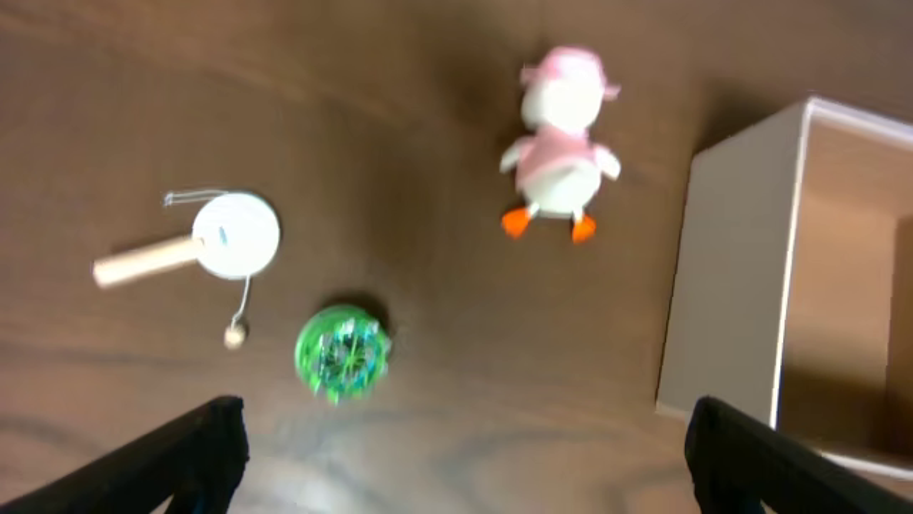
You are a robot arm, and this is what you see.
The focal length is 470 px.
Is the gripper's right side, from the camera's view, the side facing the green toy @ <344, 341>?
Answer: no
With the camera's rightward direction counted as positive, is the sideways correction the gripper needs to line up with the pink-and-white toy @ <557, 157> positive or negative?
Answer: positive
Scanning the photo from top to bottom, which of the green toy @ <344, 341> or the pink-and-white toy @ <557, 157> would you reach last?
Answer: the green toy
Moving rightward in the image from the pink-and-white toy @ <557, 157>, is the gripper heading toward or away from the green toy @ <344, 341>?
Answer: away from
